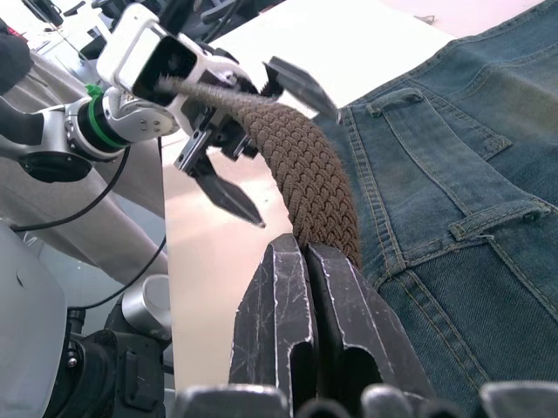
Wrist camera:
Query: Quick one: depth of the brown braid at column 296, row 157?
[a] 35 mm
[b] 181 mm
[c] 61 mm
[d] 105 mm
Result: [d]
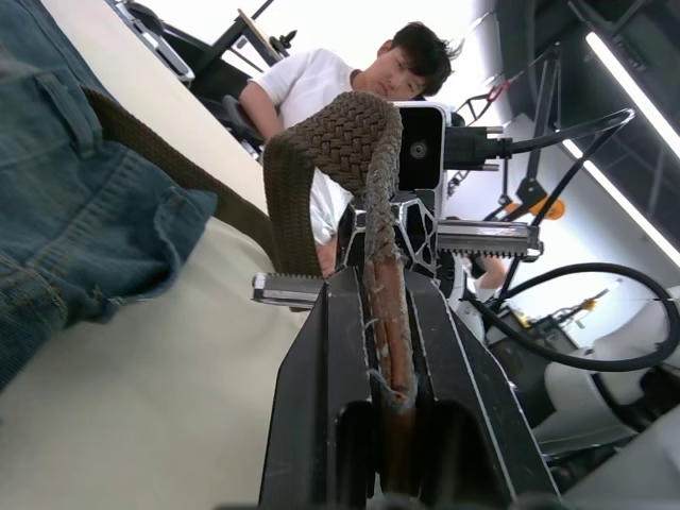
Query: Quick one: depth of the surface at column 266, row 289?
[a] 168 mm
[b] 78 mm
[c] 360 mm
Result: [a]
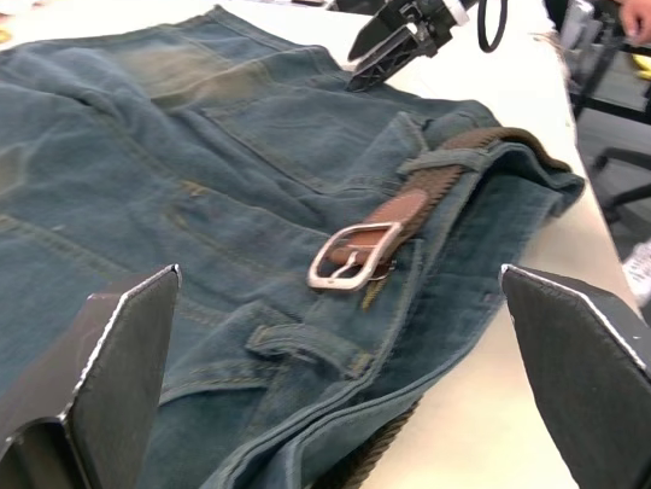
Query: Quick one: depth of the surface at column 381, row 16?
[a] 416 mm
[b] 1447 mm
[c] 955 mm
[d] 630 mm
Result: [a]
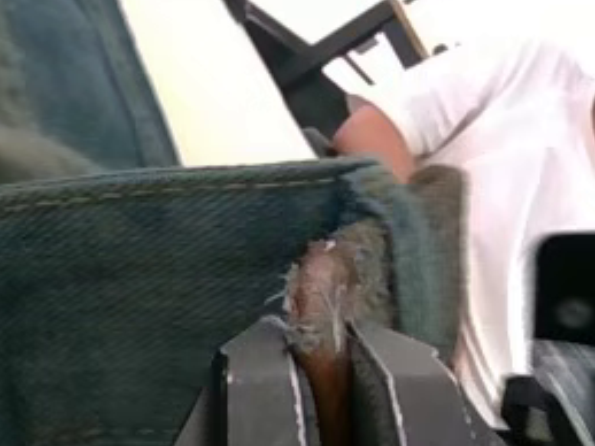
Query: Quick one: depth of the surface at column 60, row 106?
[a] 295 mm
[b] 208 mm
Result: [a]
